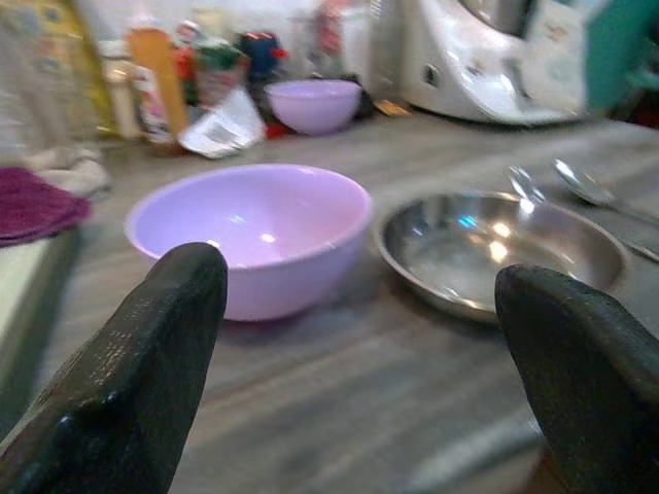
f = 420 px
Q1. Pick the farther one: the spot at [505, 242] or the spot at [214, 15].
A1. The spot at [214, 15] is more distant.

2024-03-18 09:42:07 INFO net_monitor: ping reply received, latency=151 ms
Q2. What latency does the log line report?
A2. The log line reports a latency of 151 ms.

Q3. Find the difference in distance from the camera, the spot at [458, 60] versus the lilac bowl at [250, 233].
A3. 28.1 cm farther.

Q4. Give the depth of the spot at [274, 288] relative to the camera.
A4. Estimated at 21.1 cm.

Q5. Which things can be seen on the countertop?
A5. There are two light purple bowls, a shiny metal dish, spoons, a purple cloth, some bottles and a white appliance.

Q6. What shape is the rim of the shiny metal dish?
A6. Round

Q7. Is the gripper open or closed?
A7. The gripper is open, with a wide gap between its two dark fingers.

